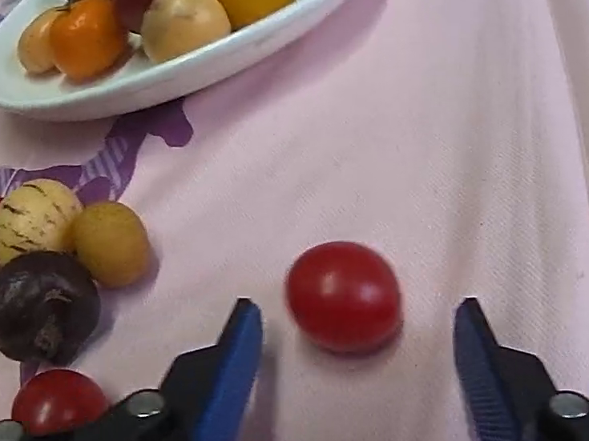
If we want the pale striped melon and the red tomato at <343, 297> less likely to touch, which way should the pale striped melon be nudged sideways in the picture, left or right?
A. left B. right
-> A. left
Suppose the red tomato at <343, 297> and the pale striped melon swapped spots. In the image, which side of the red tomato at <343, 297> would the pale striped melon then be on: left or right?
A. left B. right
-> B. right
